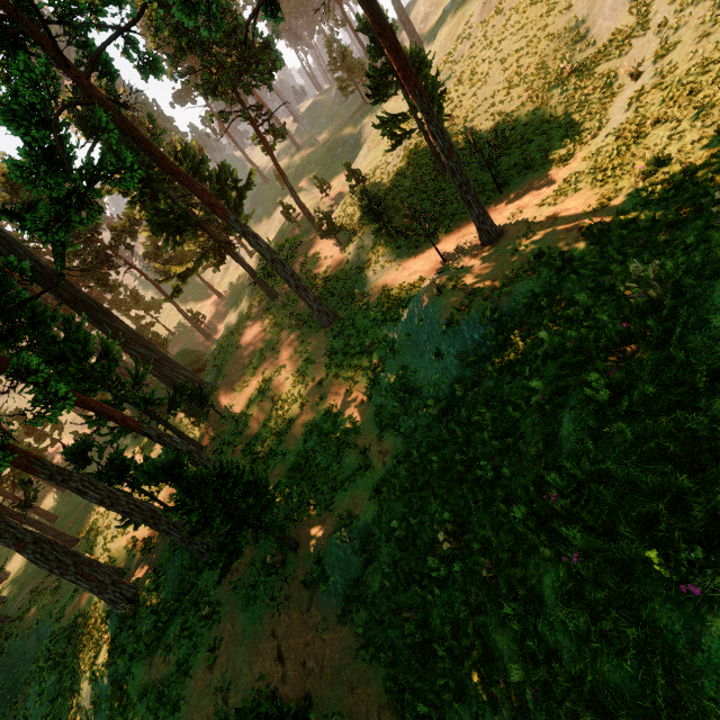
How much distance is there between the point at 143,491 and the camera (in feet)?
57.0

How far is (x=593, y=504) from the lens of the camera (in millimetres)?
4418

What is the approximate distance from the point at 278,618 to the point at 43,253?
53.9 meters

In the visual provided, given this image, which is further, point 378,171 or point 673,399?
point 378,171

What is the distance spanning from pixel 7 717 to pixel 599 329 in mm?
32801

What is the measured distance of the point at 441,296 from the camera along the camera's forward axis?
13281mm

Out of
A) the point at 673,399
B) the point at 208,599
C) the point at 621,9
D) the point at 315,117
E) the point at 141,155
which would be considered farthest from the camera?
the point at 315,117

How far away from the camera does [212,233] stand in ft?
94.0

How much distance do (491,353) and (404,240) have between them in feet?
39.5

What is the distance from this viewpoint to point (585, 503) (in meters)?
4.57

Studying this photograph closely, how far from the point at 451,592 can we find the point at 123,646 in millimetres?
14444

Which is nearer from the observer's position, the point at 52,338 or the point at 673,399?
the point at 673,399

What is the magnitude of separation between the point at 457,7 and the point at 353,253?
84.8 ft

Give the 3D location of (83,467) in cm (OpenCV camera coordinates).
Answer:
(-1247, 485, 1625)

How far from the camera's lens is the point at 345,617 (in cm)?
1057

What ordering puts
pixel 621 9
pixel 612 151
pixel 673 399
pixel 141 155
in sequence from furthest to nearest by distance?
pixel 141 155 > pixel 621 9 > pixel 612 151 > pixel 673 399

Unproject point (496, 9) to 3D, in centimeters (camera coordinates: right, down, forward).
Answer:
(944, -2421, 2488)

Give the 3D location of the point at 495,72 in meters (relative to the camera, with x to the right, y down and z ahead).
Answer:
(8.35, -17.72, 22.19)

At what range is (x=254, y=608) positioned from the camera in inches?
496

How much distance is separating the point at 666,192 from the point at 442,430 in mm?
8772

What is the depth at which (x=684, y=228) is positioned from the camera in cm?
867

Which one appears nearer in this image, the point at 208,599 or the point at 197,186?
the point at 208,599

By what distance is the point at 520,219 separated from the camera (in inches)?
574
